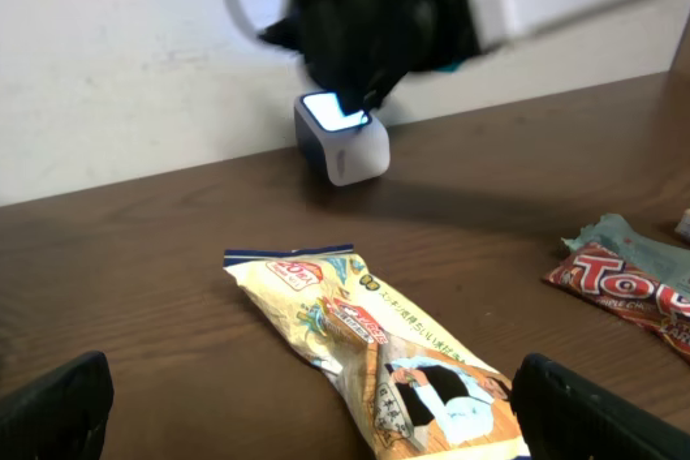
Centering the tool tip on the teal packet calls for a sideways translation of 26 centimeters to the right.
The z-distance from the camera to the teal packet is 30 centimeters.
